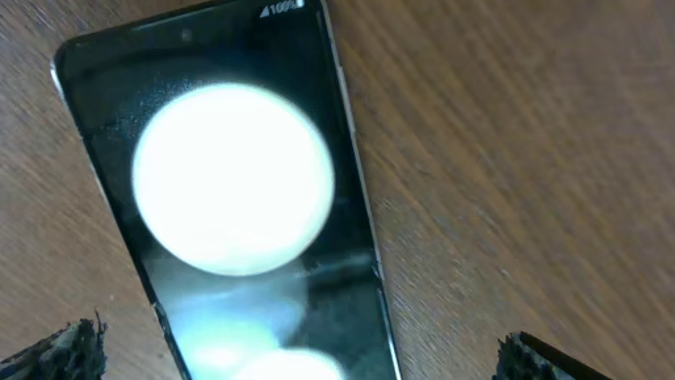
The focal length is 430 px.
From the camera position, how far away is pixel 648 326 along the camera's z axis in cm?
16.7

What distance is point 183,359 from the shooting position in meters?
0.14

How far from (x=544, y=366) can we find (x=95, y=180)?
12.5 cm

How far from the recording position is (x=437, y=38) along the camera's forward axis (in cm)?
12.7

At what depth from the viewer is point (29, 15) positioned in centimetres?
10.9

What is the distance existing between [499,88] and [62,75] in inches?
4.94

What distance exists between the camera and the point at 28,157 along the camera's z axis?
0.389 ft

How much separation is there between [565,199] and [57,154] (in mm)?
161

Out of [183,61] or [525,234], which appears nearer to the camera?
[183,61]

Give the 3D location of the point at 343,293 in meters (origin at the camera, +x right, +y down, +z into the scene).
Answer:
(0.002, 0.033, 0.137)

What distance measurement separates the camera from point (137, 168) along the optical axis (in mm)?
117

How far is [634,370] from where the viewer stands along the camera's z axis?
17.2cm

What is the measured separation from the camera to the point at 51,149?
0.391 feet

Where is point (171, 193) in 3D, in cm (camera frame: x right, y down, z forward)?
(-4.8, 0.1, 12.0)

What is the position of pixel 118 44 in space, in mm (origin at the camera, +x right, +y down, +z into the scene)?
(-58, -39, 110)

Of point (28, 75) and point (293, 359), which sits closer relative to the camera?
point (28, 75)

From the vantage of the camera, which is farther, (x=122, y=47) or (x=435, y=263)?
(x=435, y=263)

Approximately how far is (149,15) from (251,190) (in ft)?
0.18

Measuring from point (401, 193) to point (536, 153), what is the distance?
1.79 inches

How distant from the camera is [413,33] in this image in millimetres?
125

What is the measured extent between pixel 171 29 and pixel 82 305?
0.303ft
